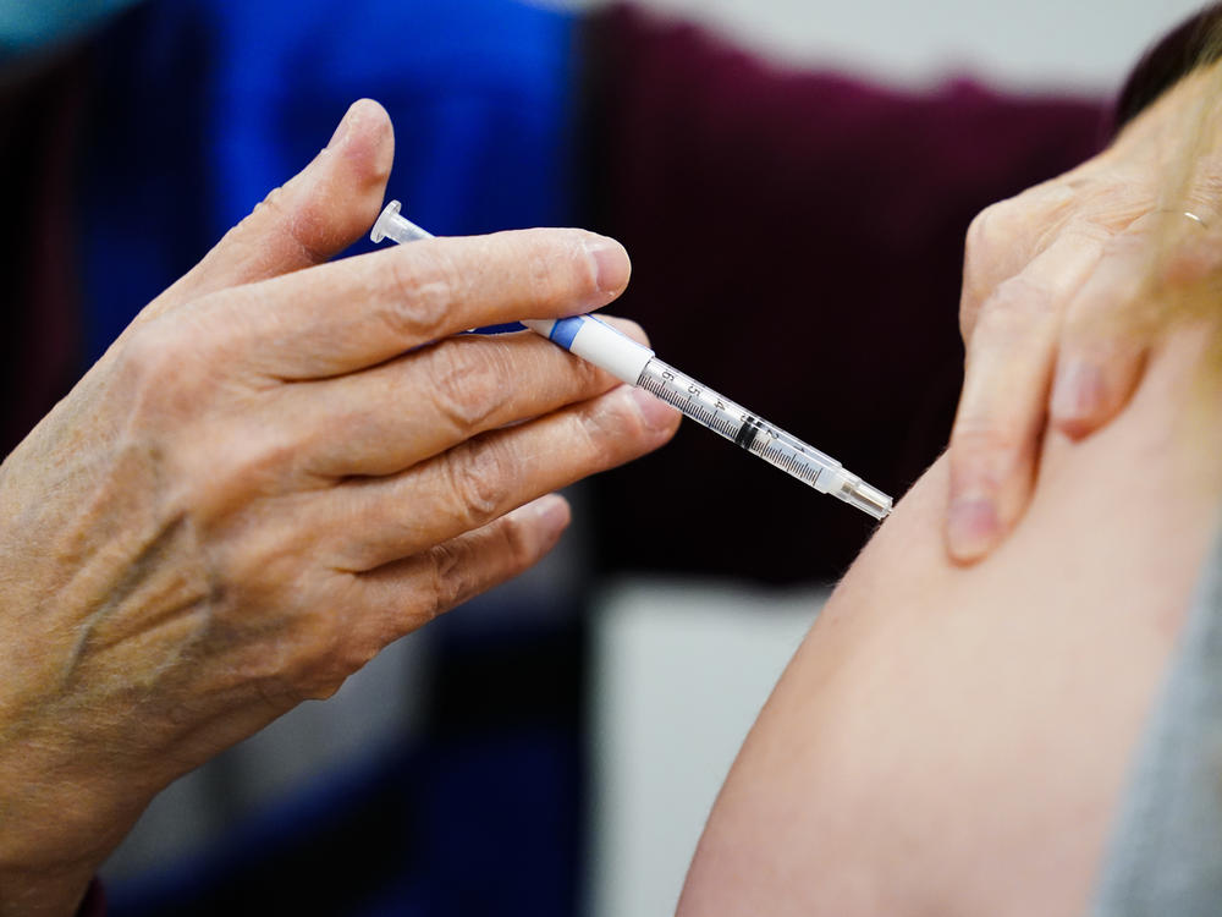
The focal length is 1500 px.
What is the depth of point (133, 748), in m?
0.295
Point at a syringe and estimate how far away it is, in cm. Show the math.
Position in the image: (681, 391)
Edges: (380, 219), (890, 509)
Span in pixels = sqrt((890 - 380)^2 + (509 - 219)^2) = 587 px
Actual span: about 11.8 cm
Distance from the camera = focal length * actual span / span in pixels = 1500 * 11.8 / 587 = 30.2 cm
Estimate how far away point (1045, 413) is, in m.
0.246
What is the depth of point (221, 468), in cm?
26.9
